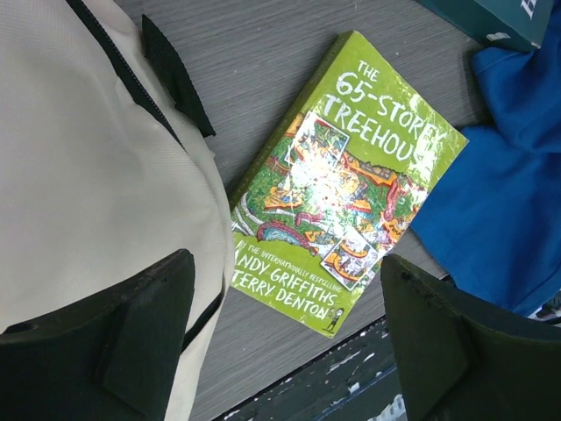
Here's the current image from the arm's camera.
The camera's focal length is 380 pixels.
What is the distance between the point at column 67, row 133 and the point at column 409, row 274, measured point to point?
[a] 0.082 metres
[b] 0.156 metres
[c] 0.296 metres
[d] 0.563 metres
[b]
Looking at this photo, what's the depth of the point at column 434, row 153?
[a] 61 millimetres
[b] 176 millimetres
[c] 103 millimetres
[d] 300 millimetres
[d]
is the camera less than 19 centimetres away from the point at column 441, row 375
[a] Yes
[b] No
[a]
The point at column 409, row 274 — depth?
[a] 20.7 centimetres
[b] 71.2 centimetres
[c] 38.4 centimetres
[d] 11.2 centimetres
[d]
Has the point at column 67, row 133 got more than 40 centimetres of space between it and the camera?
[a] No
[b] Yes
[a]
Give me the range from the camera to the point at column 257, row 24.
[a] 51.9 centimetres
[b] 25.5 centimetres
[b]
